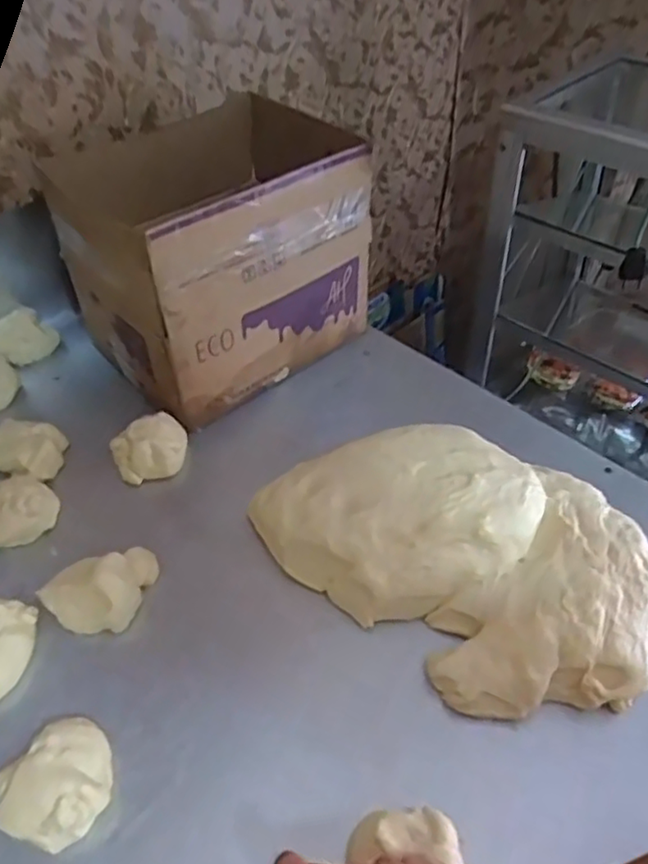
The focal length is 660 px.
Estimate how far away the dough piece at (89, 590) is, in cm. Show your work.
Edges: (36, 592), (142, 592)
Actual size ≈ 11.0 cm
Size in the image = 142 - 36 = 106 px
Distance = focal length * actual size / size in the image = 660 * 11.0 / 106 = 68.5 cm
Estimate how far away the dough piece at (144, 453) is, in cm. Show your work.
Edges: (112, 457), (187, 435)
Actual size ≈ 9.8 cm
Size in the image = sqrt((187 - 112)^2 + (457 - 435)^2) = 78 px
Distance = focal length * actual size / size in the image = 660 * 9.8 / 78 = 82.9 cm
